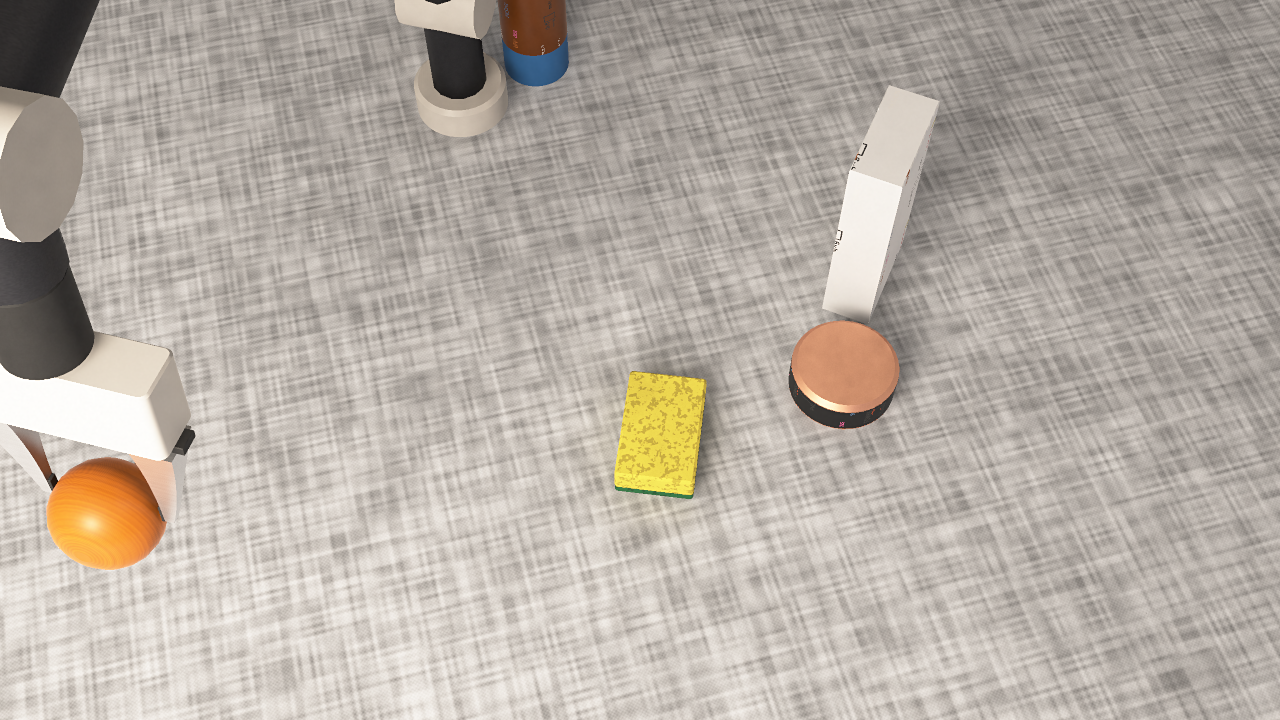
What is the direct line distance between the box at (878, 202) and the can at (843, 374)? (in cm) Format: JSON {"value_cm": 14.4}
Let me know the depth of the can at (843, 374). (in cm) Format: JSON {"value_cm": 112.7}
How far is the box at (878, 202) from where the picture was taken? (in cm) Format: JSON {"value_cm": 106.3}
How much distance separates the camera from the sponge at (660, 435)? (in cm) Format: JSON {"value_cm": 110.6}
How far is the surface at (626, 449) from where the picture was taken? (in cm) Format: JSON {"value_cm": 110.0}
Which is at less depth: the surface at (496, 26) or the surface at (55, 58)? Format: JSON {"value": "surface at (55, 58)"}
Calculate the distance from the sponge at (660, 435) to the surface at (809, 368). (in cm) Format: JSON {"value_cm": 13.0}
